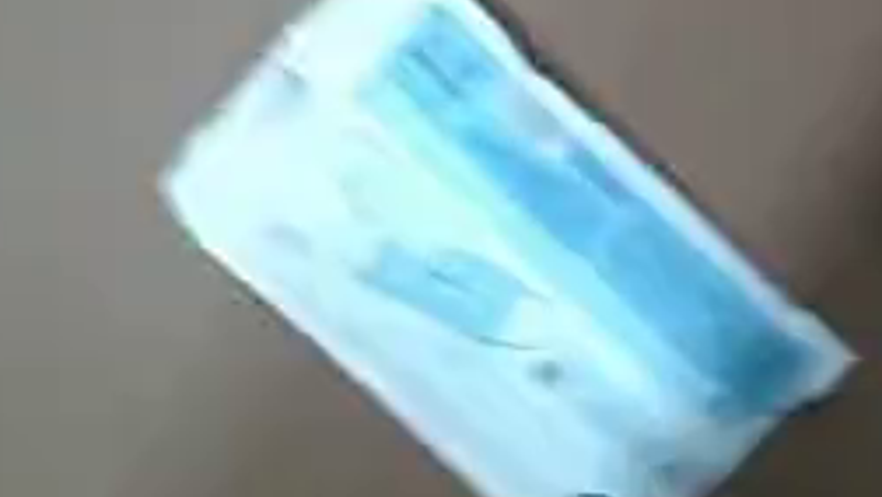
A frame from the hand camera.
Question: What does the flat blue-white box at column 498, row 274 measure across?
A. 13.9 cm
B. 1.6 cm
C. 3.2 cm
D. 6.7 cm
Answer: A

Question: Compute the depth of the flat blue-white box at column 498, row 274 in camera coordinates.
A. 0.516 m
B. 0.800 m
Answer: A

